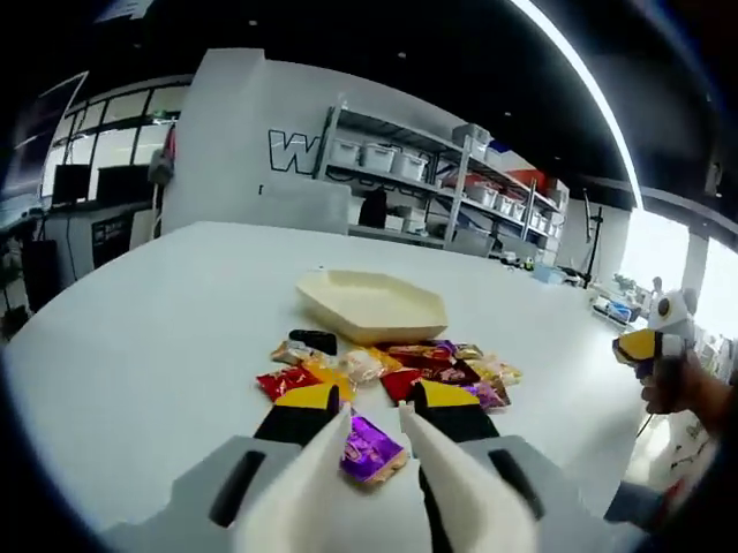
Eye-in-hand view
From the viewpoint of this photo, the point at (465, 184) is 9.5 ft away.
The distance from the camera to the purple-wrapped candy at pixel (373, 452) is 0.4 ft.
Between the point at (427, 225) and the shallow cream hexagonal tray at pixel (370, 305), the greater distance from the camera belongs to the point at (427, 225).
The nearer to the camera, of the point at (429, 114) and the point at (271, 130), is the point at (271, 130).
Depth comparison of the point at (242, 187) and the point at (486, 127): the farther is the point at (486, 127).
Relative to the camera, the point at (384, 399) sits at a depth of 0.6 ft.
